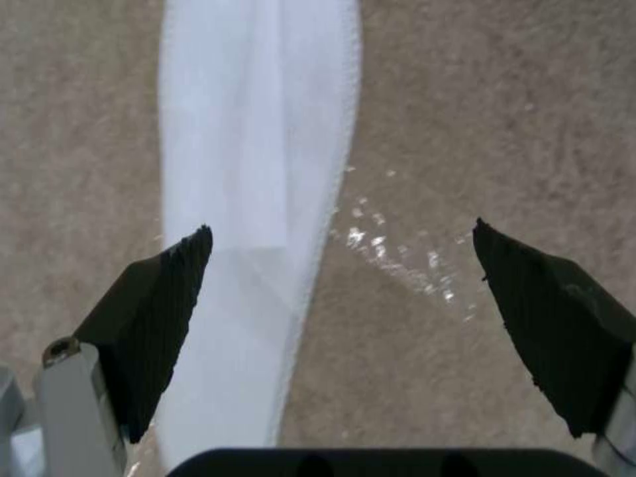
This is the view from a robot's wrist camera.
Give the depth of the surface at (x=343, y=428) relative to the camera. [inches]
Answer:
about 8.1 inches
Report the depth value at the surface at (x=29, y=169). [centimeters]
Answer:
about 22.2 centimeters
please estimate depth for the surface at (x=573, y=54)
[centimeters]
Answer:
about 15.2 centimeters
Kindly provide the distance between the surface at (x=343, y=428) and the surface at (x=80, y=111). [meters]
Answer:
about 0.228 meters
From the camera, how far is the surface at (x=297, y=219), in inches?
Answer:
about 7.1 inches
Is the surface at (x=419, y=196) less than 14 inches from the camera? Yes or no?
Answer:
yes
